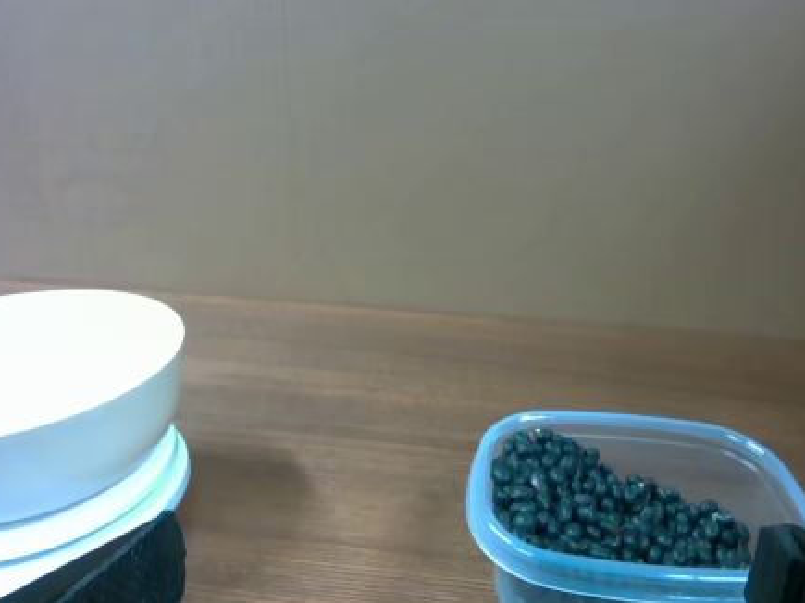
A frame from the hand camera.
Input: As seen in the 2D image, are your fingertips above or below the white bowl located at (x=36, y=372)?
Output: below
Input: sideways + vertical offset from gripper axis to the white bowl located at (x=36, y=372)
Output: 27.7 cm left / 10.6 cm down
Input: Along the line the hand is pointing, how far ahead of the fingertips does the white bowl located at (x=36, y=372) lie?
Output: 25.4 cm
